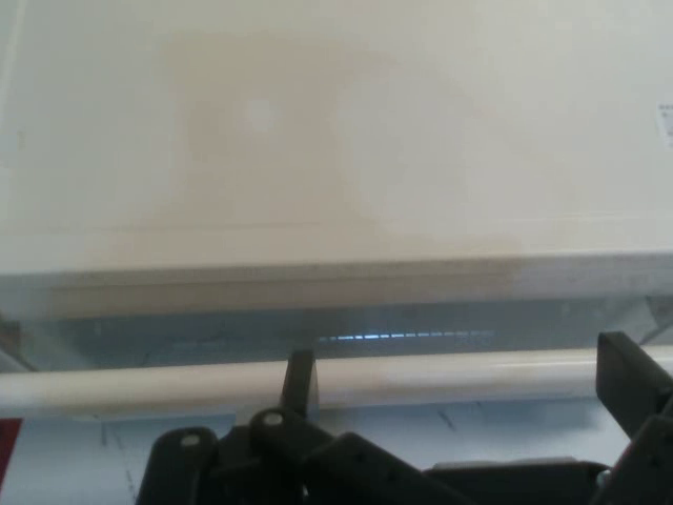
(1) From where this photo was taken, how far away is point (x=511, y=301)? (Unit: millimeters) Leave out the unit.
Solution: 367
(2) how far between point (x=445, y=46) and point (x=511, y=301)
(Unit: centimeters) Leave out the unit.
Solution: 14.7
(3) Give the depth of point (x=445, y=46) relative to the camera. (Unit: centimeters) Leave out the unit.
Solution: 34.2
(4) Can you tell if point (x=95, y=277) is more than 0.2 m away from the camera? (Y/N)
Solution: Y
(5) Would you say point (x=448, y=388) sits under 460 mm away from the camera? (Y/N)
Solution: Y
